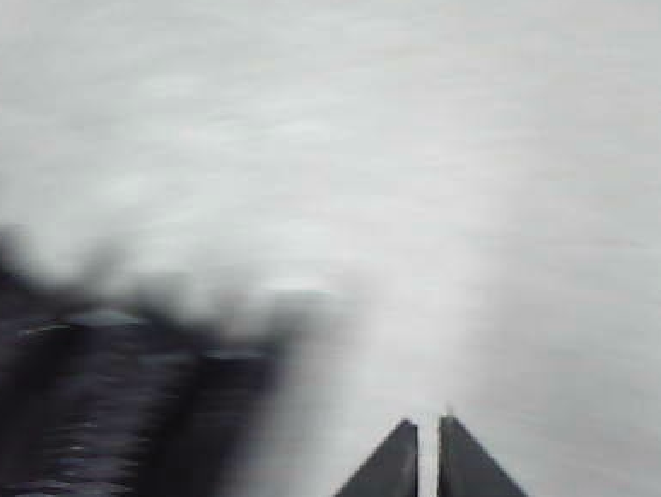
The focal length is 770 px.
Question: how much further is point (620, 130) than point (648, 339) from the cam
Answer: 0.067m

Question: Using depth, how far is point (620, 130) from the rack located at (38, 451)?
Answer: 0.350m

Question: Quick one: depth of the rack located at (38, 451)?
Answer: 0.312m

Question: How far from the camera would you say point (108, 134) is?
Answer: 0.398m

